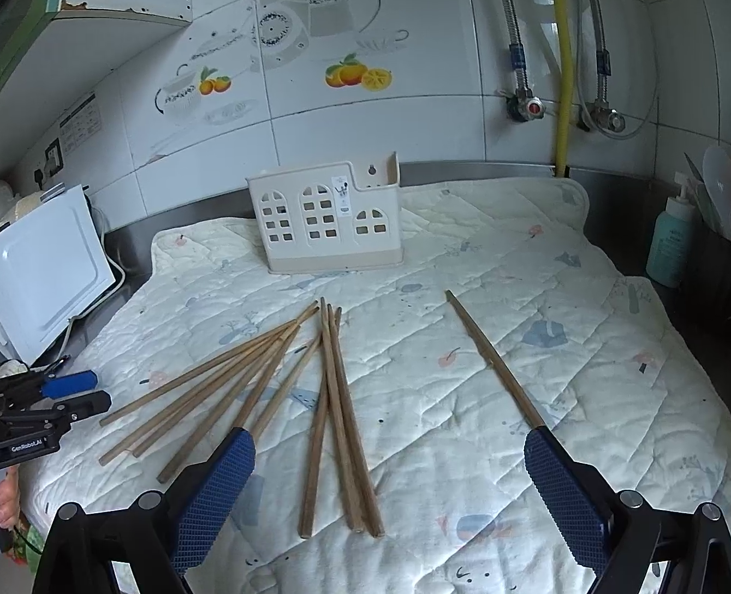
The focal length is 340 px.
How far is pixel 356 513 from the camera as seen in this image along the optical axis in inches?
6.33

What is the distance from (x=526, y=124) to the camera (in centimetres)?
43.0

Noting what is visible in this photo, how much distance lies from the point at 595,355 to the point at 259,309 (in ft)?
1.17

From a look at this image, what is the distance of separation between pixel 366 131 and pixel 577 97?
13.36 inches

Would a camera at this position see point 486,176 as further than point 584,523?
Yes

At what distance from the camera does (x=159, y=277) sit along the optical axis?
563 millimetres

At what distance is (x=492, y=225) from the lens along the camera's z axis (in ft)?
1.59

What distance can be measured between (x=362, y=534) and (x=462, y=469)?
0.07 meters

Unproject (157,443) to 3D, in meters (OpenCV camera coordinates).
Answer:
(-0.179, 0.116, 0.224)

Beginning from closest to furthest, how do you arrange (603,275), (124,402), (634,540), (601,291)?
1. (634,540)
2. (124,402)
3. (601,291)
4. (603,275)

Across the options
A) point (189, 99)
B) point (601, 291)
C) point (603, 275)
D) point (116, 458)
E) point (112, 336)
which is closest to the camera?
point (116, 458)

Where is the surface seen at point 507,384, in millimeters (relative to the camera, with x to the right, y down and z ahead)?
(106, 63, 228)

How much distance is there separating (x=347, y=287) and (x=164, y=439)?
259mm

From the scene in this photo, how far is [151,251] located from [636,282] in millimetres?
811

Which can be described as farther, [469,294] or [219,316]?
[219,316]

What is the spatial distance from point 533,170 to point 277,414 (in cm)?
47.7

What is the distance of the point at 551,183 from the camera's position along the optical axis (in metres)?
0.43

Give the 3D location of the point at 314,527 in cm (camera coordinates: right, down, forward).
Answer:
(-3.1, 12.9, 15.7)

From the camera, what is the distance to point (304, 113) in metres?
0.47

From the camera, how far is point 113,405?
268 millimetres

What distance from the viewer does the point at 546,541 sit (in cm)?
12.3

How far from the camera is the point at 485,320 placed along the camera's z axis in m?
0.30
